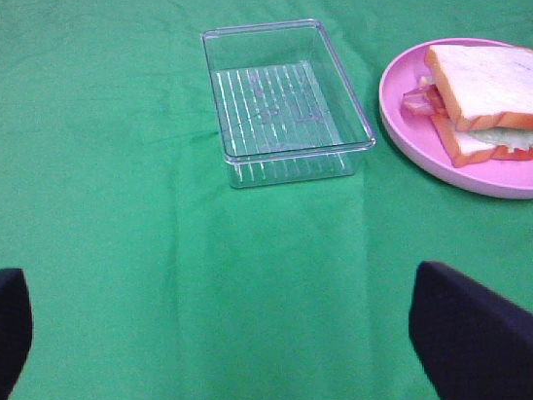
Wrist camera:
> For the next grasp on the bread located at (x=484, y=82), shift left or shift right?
right
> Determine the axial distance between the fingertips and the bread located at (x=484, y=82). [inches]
~13.7 inches
